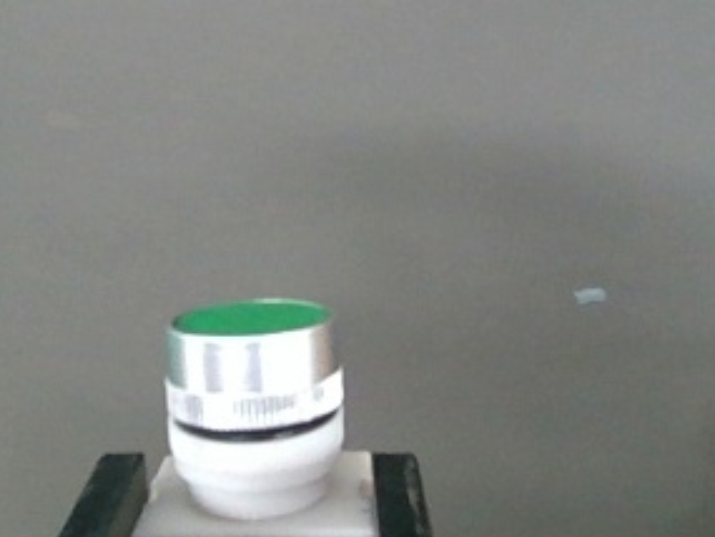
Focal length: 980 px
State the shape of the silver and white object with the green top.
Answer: Roughly cylindrical
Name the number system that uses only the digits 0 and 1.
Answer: Binary
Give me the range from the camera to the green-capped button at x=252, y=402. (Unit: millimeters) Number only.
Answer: 148
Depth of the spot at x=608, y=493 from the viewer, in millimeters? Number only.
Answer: 458
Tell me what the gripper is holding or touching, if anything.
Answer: A white piece with a green-topped button
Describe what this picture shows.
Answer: A round white and silver item with a green top sits in front of a plain grey surface, with dark gripper fingers at the bottom edge and a small pale scrap off to the right.
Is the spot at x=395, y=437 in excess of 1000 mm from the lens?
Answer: no
